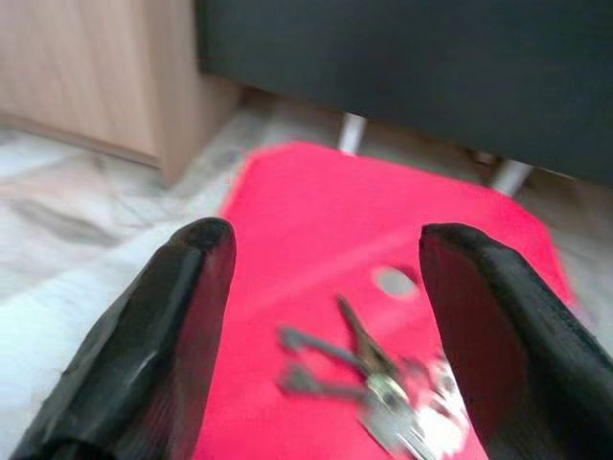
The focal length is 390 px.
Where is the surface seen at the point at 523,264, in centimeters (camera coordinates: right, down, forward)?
(4.0, 0.7, 7.1)

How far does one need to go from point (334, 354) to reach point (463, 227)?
0.505 feet

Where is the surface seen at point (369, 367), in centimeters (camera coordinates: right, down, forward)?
(3.5, 7.8, 22.0)

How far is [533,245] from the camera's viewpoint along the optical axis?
12.29 inches

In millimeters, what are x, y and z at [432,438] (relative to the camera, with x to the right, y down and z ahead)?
(64, 107, 197)

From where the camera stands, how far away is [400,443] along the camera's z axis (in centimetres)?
19.5

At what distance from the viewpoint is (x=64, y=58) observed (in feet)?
2.344

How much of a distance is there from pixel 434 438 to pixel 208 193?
30.85 inches

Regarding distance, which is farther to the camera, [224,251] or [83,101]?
[83,101]

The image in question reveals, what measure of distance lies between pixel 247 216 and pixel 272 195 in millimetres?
28

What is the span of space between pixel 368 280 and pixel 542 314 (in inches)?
8.07

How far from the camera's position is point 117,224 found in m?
0.806

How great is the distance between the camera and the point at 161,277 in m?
0.066

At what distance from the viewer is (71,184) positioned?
2.810 feet

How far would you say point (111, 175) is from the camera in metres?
0.890

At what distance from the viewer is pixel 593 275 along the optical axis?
0.906 m

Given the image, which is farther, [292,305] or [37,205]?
[37,205]

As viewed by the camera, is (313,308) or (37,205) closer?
(313,308)

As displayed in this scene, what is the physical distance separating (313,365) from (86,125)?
32.26 inches

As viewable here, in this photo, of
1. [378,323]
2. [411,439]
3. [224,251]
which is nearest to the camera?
[224,251]

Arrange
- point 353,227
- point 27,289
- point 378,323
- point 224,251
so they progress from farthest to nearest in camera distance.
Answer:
1. point 27,289
2. point 353,227
3. point 378,323
4. point 224,251

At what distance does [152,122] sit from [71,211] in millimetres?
262

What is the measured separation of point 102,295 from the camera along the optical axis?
27.65 inches
